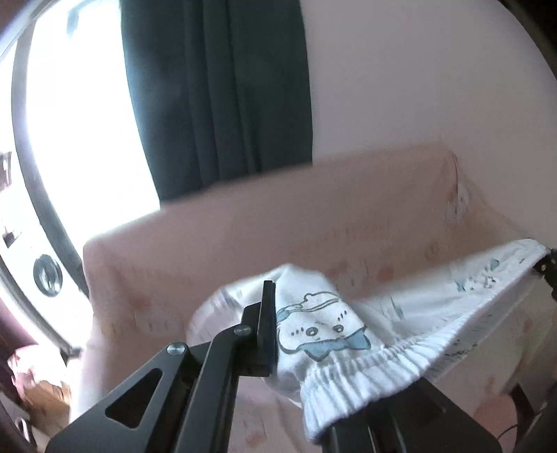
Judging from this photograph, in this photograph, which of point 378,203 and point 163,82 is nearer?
point 163,82

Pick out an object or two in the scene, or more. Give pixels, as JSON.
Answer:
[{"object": "white printed shorts", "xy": [348, 352]}]

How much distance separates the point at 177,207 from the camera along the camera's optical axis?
48.5 centimetres

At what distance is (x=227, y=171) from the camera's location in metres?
0.49

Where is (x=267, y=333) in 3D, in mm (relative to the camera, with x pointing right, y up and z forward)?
(-4, -41, 81)

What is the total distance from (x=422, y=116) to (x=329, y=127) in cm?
33.4

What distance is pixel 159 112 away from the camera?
398 millimetres

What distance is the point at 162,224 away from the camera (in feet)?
1.61

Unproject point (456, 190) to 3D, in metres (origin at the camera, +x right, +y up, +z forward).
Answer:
(0.624, 0.147, 0.534)

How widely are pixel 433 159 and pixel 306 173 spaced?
43.6 centimetres

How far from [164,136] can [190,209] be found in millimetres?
199

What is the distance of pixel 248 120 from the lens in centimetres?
43.8

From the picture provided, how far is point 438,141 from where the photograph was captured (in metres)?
0.52

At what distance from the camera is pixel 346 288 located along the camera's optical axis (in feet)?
2.15

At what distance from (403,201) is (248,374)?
0.65 m

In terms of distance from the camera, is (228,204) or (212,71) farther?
(228,204)

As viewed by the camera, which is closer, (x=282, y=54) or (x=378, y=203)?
(x=282, y=54)

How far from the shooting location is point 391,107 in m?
0.47
